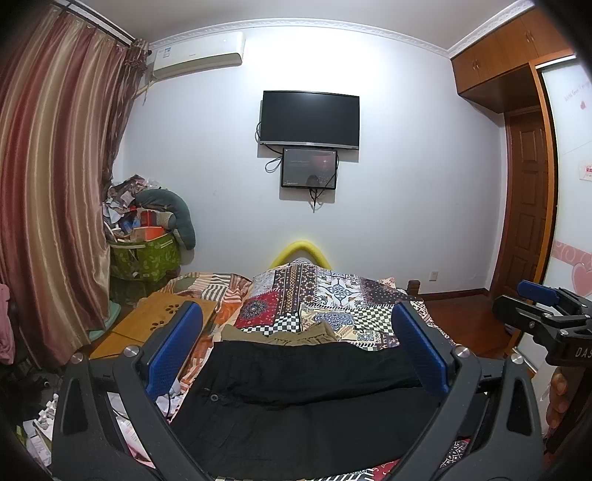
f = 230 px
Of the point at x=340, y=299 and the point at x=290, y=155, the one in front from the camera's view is the point at x=340, y=299.
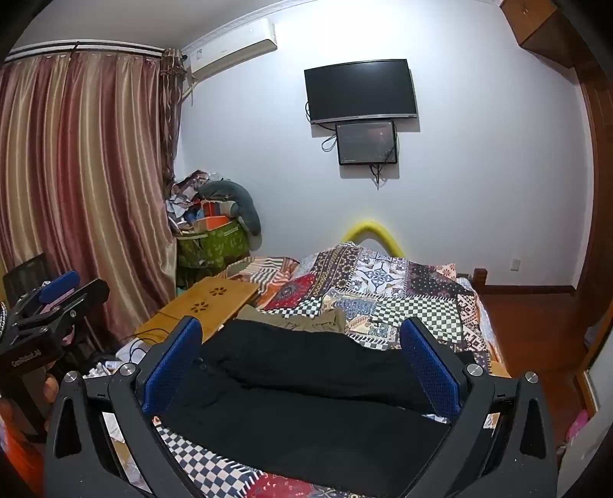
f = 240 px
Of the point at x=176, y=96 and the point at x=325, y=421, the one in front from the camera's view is the point at x=325, y=421.
